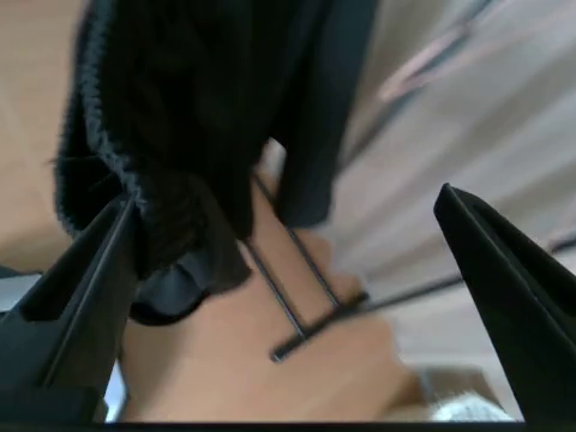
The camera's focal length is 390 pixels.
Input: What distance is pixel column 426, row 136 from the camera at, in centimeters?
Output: ~90.1 centimeters
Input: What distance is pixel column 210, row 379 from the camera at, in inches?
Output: ~45.9 inches
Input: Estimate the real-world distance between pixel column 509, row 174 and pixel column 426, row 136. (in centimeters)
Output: ~19.0 centimeters
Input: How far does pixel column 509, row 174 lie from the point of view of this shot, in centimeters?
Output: ~80.3 centimeters
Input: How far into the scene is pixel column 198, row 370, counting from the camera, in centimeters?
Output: ~116.5 centimeters
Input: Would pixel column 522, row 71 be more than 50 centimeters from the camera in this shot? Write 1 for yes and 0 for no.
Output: 1
